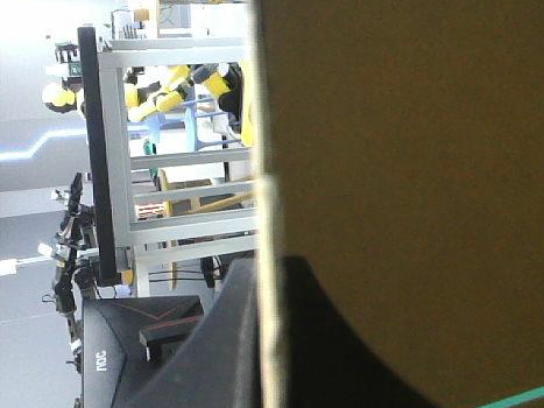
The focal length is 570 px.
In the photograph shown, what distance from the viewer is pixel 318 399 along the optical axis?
0.072 meters

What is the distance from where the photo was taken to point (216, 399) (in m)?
0.072

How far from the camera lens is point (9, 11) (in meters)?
4.355

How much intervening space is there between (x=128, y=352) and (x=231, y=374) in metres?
1.562

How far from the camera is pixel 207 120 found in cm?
382.9

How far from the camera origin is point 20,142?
4.637m

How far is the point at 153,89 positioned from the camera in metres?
3.692

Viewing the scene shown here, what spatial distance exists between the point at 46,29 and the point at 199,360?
194.62 inches

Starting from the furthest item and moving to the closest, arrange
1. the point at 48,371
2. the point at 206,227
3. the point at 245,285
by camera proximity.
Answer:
the point at 48,371 → the point at 206,227 → the point at 245,285

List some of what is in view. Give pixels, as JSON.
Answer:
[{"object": "board", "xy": [444, 131]}]

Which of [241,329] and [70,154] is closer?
[241,329]

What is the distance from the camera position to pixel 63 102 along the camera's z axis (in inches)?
137.50

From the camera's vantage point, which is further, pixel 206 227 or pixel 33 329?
pixel 33 329

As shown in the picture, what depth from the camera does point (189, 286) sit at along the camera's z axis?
2.554 meters

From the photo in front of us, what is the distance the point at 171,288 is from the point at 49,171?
2718mm

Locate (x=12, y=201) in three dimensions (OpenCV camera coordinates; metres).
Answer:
(-2.088, -0.028, 4.660)

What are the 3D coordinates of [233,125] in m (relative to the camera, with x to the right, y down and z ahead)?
(-0.219, -0.448, 3.243)
